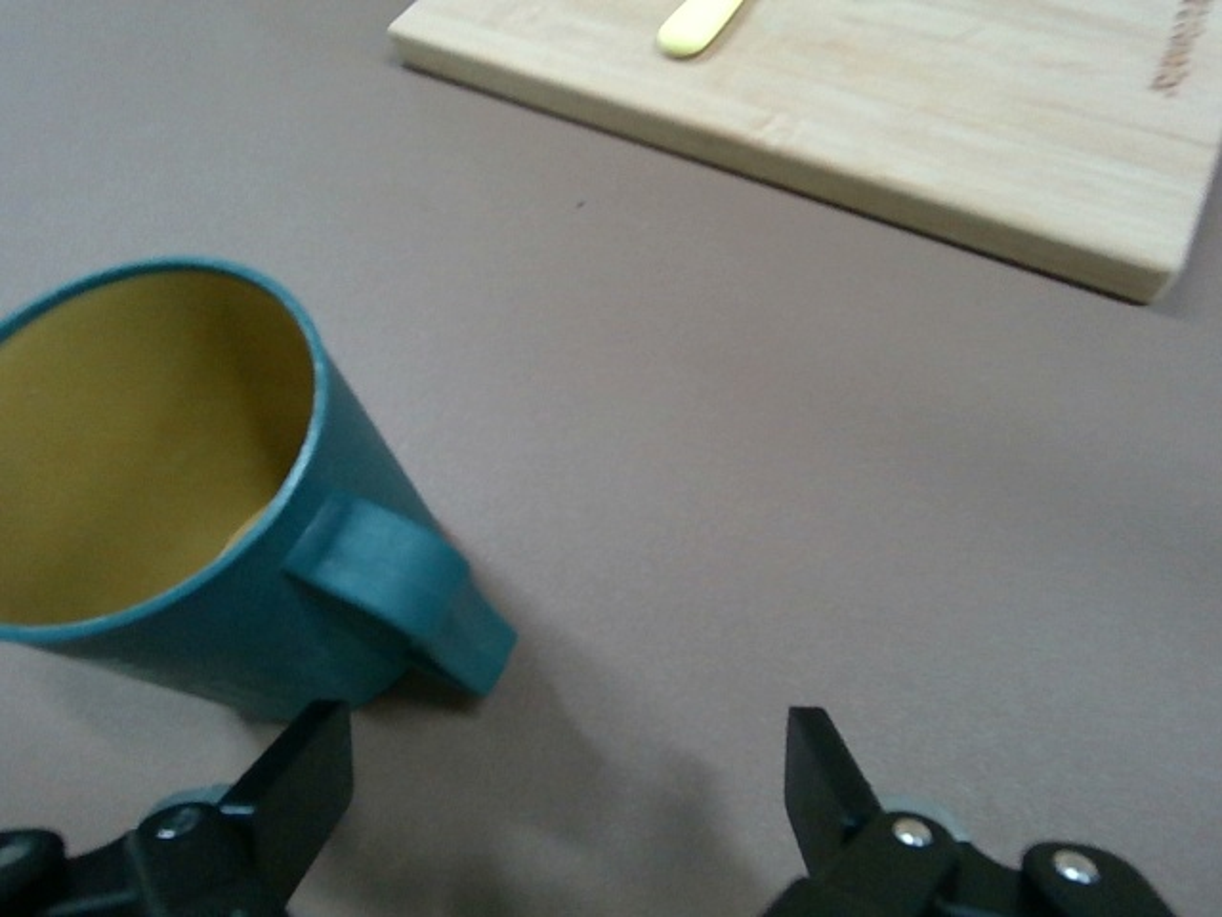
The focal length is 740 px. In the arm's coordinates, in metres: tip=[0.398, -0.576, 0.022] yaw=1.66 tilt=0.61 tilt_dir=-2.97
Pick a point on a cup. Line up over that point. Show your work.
Cup: pixel (226, 562)
Where the gripper would land: (586, 766)
Gap right in the image ≈ -0.047 m
Gap up in the image ≈ 0.019 m
Image right, in the arm's axes = (cos(yaw), sin(yaw)) = (cos(1.66), sin(1.66)) = (-0.089, 0.996)
Image up, in the arm's axes = (-sin(yaw), cos(yaw)) = (-0.996, -0.089)
Move = gap right · image right + gap up · image up = -0.047 · (-0.089, 0.996) + 0.019 · (-0.996, -0.089) = (-0.015, -0.049) m
Goal = tip + move = (0.398, -0.576) + (-0.015, -0.049) = (0.383, -0.625) m
Distance to move = √((-0.015)² + (-0.049)²) = 0.051 m
Lined up to begin with (within 0.02 m)? 0.051 ≥ 0.02, so no
